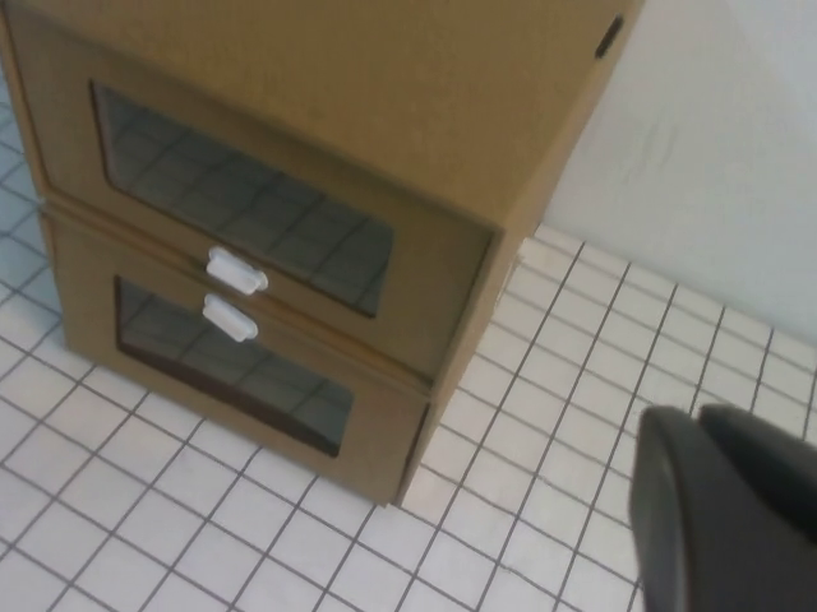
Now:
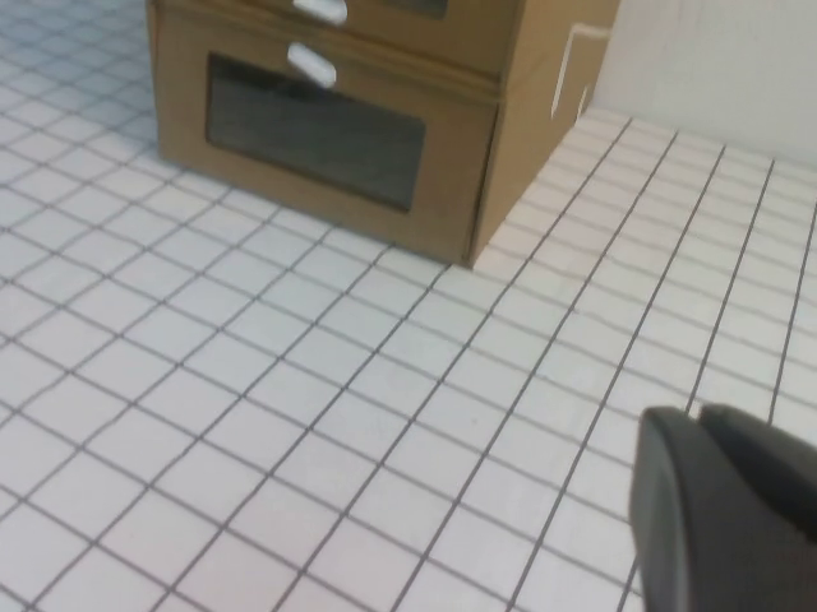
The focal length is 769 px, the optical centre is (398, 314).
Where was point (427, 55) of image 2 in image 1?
[355, 345]
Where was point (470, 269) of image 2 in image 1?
[398, 508]
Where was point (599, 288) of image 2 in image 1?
[529, 529]
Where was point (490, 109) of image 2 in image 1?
[421, 406]
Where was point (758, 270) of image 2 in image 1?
hidden
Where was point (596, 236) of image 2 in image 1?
[533, 442]
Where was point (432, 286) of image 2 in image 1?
[357, 537]
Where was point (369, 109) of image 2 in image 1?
[294, 368]
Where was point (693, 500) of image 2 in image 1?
on the gripper
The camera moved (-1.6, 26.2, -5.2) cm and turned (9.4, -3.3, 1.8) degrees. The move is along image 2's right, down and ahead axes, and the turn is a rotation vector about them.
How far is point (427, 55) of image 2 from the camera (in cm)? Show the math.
Match in image 1: (355, 345)
Lens distortion: small
Without the rotation = (355, 345) rotated by (-9.4, 3.3, -1.8) degrees = (402, 474)
Disparity in y = 474 - 55 = 419 px
Pixels from centre = 474 - 314 = 160 px
Depth = (focal length * move down - pixels from centre * move ahead) / disparity = (769 * 26.2 - 160 * (-5.2)) / 419 = (20147.8 - (-832)) / 419 = 20979.8 / 419 = 50.1 cm
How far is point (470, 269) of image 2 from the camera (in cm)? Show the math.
Match in image 1: (398, 508)
Lens distortion: small
Without the rotation = (398, 508) rotated by (-9.4, 3.3, -1.8) degrees = (452, 649)
Disparity in y = 649 - 269 = 380 px
Pixels from centre = 649 - 314 = 335 px
Depth = (focal length * move down - pixels from centre * move ahead) / disparity = (769 * 26.2 - 335 * (-5.2)) / 380 = (20147.8 - (-1742)) / 380 = 21889.8 / 380 = 57.6 cm
